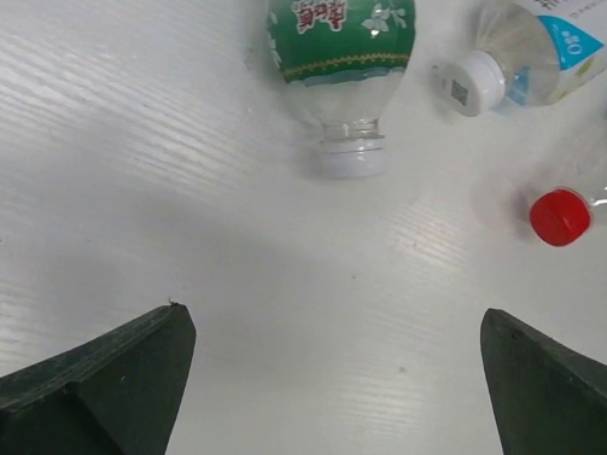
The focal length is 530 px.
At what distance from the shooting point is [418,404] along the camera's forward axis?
320 mm

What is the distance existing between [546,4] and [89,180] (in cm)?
22.8

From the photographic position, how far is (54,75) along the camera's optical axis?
229 millimetres

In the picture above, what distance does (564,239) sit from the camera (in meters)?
0.292

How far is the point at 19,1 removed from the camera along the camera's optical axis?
0.222 m

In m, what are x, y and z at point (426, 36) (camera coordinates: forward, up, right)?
(0.288, 0.104, 0.068)

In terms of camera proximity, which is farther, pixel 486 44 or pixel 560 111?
pixel 560 111

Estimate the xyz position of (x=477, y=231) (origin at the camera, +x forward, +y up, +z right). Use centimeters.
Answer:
(31.8, -0.2, 10.8)

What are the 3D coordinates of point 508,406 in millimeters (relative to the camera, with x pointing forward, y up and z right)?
(115, -41, 48)

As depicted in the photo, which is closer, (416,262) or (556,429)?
(556,429)

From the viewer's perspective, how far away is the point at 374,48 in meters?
0.210

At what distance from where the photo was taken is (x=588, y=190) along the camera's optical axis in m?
0.292

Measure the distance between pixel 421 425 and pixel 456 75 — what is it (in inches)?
8.35

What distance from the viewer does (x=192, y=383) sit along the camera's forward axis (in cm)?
26.7

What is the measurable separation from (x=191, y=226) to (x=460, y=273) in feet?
0.541

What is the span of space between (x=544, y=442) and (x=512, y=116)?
0.262 m

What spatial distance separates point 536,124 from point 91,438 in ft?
1.023

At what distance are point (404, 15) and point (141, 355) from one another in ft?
0.554

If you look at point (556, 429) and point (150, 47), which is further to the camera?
point (150, 47)

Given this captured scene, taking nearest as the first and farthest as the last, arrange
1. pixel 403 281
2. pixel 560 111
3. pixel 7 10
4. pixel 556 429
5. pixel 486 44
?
1. pixel 556 429
2. pixel 7 10
3. pixel 486 44
4. pixel 403 281
5. pixel 560 111

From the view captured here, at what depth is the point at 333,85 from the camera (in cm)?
22.1

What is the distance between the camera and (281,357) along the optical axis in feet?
0.926

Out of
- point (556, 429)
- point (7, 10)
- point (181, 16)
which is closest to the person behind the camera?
point (556, 429)
